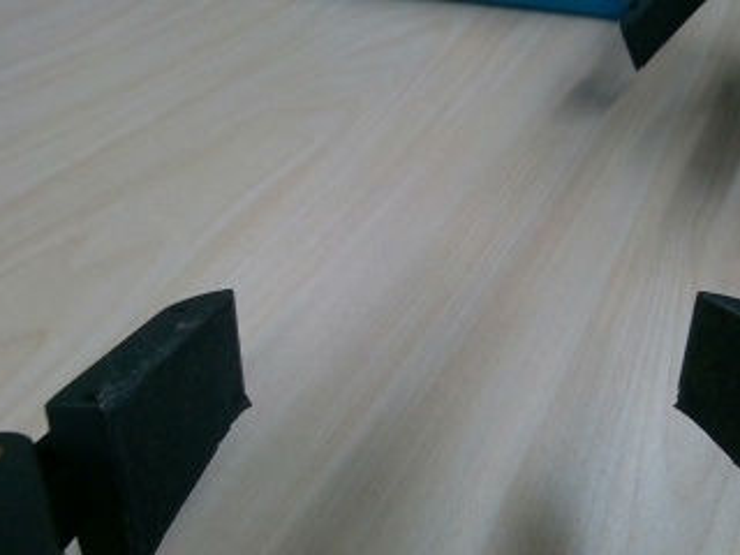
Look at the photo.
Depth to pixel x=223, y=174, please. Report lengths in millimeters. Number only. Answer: 191
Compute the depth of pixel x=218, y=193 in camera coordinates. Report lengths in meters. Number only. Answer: 0.18
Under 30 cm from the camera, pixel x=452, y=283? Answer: yes
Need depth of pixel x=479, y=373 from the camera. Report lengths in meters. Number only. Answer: 0.14
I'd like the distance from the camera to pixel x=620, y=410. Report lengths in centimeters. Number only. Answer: 13
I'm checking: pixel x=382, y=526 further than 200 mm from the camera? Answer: no
